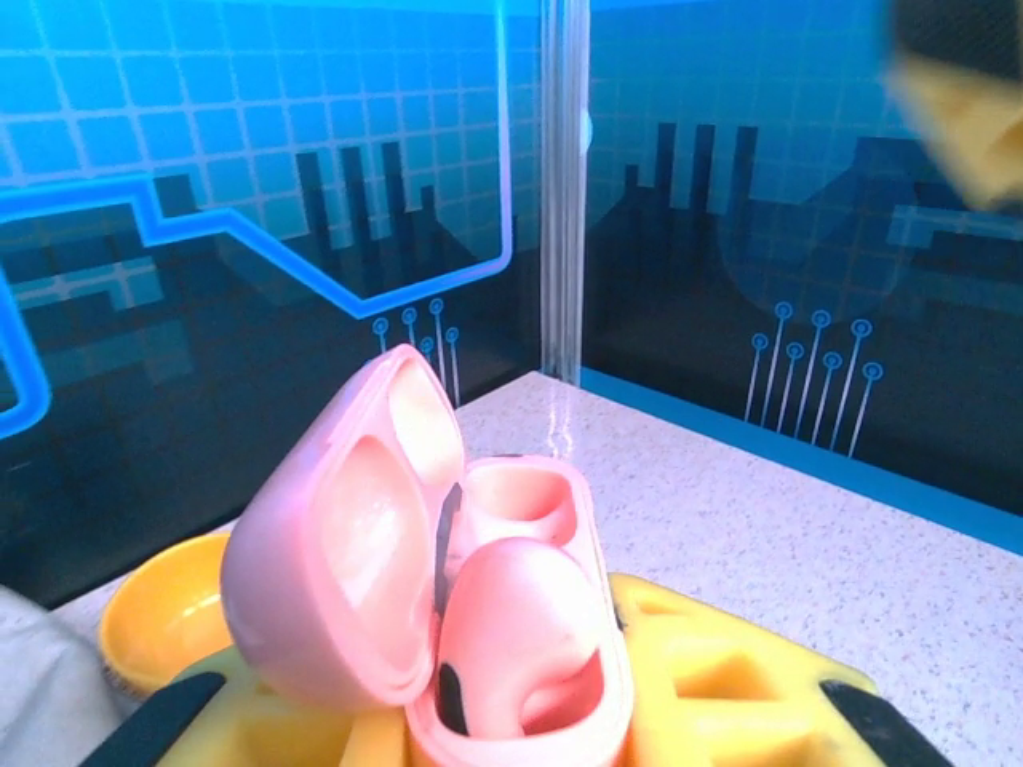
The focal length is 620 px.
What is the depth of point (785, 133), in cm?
56.3
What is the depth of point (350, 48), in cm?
51.7
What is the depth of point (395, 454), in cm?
7.6
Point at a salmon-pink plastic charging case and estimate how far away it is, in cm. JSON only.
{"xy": [296, 595], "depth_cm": 4.7}
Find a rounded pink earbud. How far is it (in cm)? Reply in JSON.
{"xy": [523, 615], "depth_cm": 5.3}
